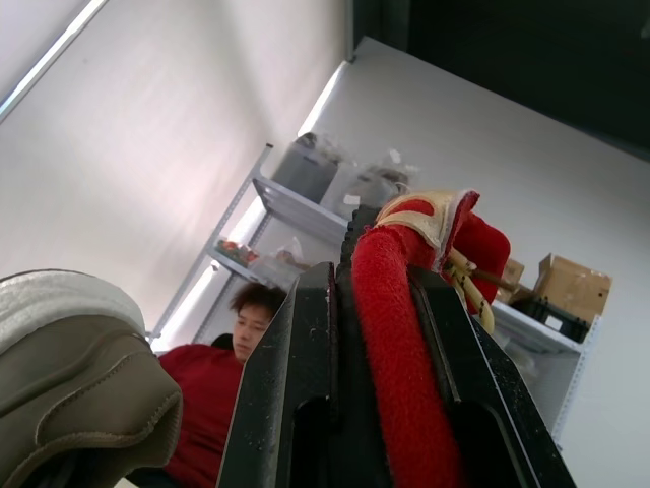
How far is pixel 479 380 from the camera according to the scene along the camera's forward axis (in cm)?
6.0

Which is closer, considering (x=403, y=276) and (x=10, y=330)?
(x=403, y=276)

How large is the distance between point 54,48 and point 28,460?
1.248 meters

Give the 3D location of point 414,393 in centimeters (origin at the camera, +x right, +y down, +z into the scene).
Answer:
(1.3, 2.2, 6.0)

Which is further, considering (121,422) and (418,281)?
(121,422)

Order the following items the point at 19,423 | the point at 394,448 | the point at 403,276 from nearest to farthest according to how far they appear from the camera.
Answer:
the point at 394,448
the point at 403,276
the point at 19,423

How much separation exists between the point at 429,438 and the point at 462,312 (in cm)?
2.3

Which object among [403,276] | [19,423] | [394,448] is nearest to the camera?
[394,448]

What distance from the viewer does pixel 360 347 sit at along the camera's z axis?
6.9cm

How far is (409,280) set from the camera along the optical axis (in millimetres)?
80

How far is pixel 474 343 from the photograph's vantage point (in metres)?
0.065

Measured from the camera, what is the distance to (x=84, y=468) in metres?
0.169

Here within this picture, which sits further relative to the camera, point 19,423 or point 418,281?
point 19,423

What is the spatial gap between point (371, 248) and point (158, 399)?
128mm

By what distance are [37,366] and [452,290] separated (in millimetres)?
161

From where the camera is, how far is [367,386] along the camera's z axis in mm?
64

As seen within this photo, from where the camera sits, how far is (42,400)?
145mm

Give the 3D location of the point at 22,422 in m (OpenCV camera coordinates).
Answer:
(-0.109, 0.063, 0.140)

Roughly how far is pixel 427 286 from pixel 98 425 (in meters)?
0.141

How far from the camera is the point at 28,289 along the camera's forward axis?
175mm

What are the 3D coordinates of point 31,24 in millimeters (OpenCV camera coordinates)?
(-758, -560, 1001)

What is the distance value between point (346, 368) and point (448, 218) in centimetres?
6.0

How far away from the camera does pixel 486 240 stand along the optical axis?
13.4 cm
